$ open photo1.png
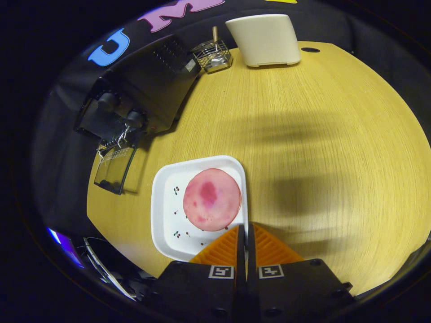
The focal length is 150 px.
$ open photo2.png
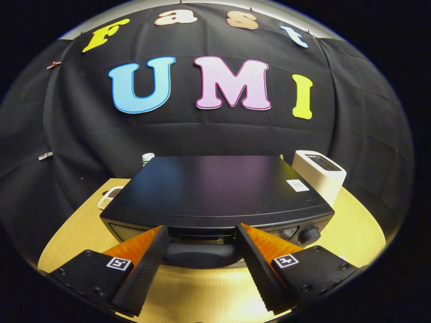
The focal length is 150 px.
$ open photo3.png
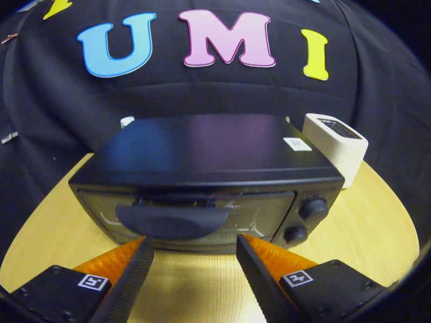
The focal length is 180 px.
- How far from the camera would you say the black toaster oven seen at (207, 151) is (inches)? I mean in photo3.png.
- 9 in
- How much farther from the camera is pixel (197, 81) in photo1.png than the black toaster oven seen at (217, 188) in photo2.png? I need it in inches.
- 5 in
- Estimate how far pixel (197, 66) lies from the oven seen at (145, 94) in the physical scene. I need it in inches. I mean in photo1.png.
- 8 in
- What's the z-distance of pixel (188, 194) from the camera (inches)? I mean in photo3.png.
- 7 in
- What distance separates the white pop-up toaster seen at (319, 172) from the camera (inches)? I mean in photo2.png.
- 14 in
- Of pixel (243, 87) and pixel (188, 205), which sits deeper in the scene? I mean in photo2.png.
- pixel (243, 87)
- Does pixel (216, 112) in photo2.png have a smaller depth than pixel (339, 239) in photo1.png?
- no
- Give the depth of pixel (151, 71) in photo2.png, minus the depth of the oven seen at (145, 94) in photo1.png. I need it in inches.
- 12 in
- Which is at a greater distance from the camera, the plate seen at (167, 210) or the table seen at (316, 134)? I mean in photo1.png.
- the plate
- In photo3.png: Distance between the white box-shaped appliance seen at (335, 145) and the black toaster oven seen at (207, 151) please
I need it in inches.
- 14 in
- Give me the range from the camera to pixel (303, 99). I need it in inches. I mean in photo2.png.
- 26 in
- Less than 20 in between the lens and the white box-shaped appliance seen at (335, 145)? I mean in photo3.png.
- yes
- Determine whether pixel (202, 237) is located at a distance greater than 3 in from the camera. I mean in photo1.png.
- yes
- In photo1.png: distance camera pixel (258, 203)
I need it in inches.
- 6 in
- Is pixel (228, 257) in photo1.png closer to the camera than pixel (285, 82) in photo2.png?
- yes
